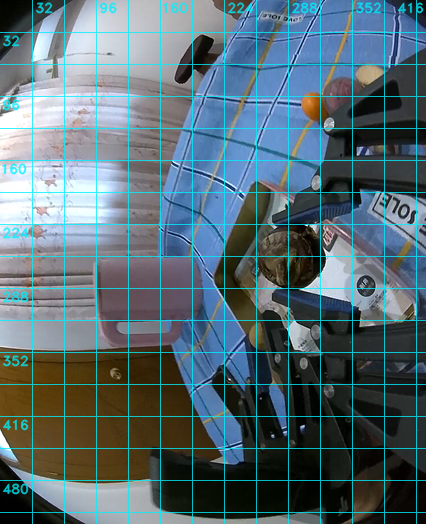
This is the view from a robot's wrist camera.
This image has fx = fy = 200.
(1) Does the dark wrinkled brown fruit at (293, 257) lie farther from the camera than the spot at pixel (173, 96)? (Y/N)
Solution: N
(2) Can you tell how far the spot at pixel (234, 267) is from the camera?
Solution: 0.285 m
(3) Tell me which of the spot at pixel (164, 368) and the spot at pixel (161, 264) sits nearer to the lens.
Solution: the spot at pixel (161, 264)
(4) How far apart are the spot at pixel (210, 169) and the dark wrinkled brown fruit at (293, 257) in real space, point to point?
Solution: 0.306 m
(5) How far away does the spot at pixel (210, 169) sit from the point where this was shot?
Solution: 0.349 m
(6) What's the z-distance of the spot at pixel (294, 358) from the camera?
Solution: 0.110 m
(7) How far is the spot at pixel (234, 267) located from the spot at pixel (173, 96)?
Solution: 2.226 m
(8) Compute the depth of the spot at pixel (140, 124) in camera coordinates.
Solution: 1.259 m
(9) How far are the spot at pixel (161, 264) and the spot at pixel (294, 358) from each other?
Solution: 0.330 m
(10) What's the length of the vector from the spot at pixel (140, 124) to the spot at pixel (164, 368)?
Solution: 1.751 m
